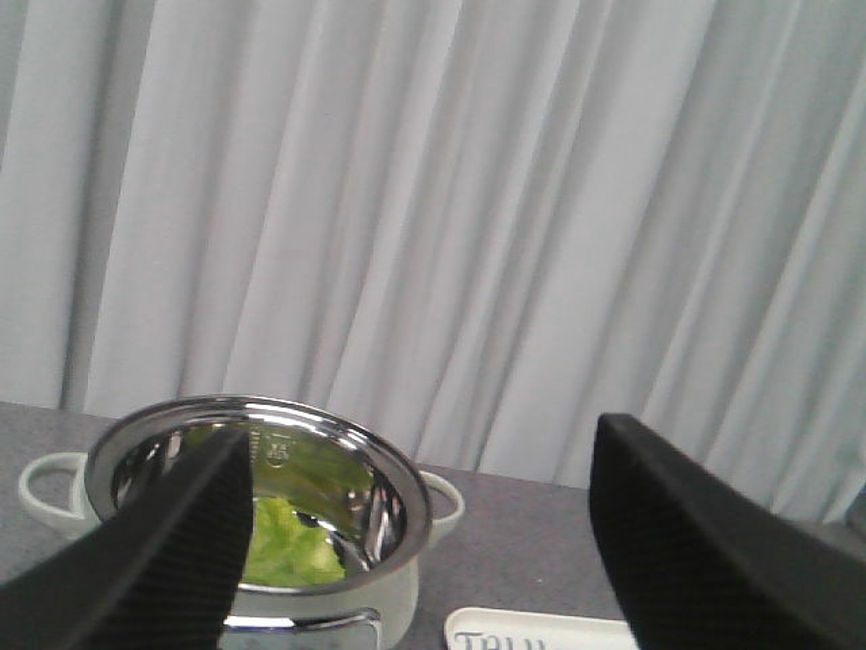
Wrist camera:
Q1. Compute the distance from the fingertips to the pot at (349, 484).
A1. My estimate: 44.4cm.

